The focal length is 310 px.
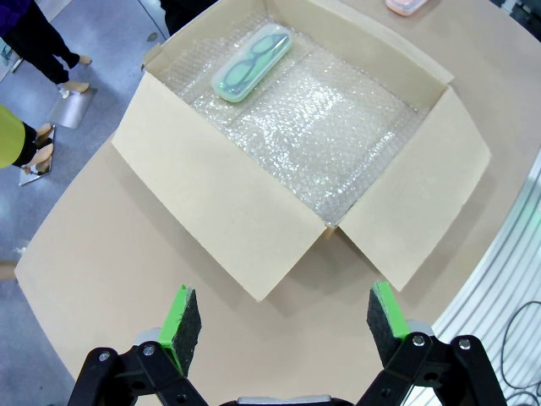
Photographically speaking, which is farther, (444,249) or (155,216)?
(155,216)

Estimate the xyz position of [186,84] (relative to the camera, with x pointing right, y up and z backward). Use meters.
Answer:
(-0.141, 0.207, -0.473)

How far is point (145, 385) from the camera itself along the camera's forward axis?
93mm

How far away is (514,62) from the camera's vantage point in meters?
0.438

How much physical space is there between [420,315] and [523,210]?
0.260 metres

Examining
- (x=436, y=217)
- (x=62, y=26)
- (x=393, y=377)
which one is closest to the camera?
(x=393, y=377)

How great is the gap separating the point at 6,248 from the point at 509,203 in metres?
2.507

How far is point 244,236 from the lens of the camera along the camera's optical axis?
35.5cm

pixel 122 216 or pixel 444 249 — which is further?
pixel 122 216

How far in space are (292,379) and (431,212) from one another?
0.286 metres

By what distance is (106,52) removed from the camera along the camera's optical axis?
1.738 metres

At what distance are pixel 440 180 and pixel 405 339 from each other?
11.76 inches

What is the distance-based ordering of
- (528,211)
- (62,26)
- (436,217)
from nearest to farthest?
(436,217)
(528,211)
(62,26)

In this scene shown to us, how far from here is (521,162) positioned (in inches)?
15.65

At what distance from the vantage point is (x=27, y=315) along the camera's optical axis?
1426 millimetres

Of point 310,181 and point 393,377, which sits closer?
point 393,377

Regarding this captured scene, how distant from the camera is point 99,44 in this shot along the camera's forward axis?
1775 millimetres

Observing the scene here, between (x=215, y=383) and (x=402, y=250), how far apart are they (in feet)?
1.031

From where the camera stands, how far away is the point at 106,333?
0.421 metres

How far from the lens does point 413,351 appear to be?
0.283 ft

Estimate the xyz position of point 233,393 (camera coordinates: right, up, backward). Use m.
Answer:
(-0.052, -0.267, -0.382)

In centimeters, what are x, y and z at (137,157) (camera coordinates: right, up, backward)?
(-19.4, 7.3, -41.4)

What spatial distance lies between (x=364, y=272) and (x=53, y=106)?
7.394 feet
